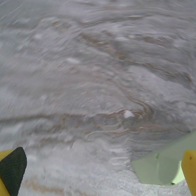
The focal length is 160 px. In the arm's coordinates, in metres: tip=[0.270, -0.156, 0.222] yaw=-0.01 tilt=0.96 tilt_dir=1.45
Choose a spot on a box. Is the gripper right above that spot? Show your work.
Box: at (163, 165)
Spot straight below the gripper: (83, 177)
Gap right in the image ≈ 0.092 m
Gap up in the image ≈ 0.008 m
Image right, in the arm's axes = (cos(yaw), sin(yaw)) = (cos(-0.01), sin(-0.01)) = (1.000, -0.010)
Image up, in the arm's axes = (-sin(yaw), cos(yaw)) = (0.010, 1.000)
Move = gap right · image right + gap up · image up = 0.092 · (1.000, -0.010) + 0.008 · (0.010, 1.000) = (0.092, 0.007) m
Target = tip + move = (0.270, -0.156) + (0.092, 0.007) = (0.362, -0.149) m
Distance to move = √(0.092² + 0.007²) = 0.092 m
Lined up (within 0.02 m)? 0.092 ≥ 0.02, so no
